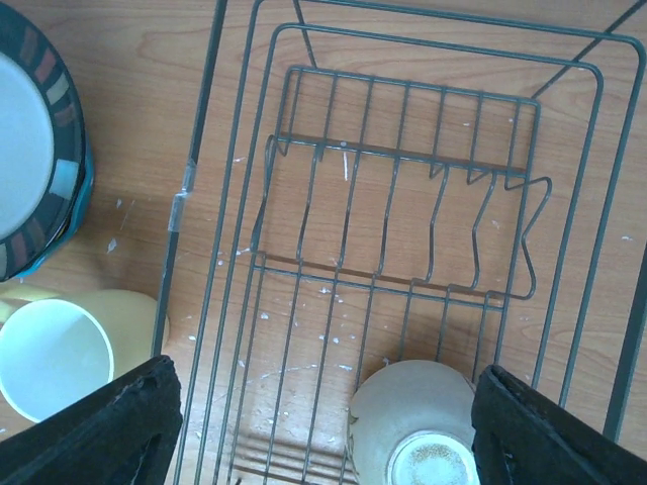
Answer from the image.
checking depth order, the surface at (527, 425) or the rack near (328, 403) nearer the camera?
surface at (527, 425)
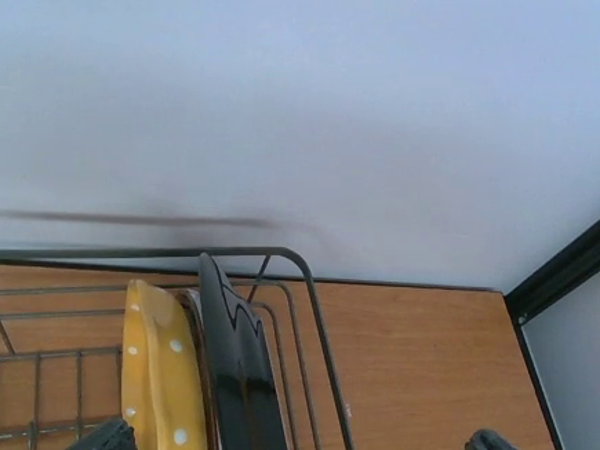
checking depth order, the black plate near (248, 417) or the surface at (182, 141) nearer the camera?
black plate near (248, 417)
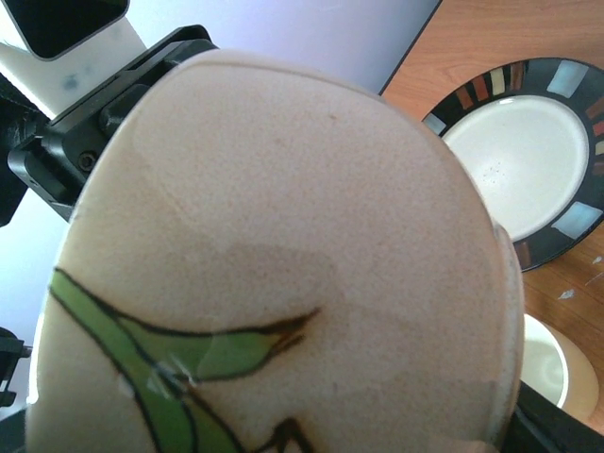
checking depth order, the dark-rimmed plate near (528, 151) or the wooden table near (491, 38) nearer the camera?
dark-rimmed plate
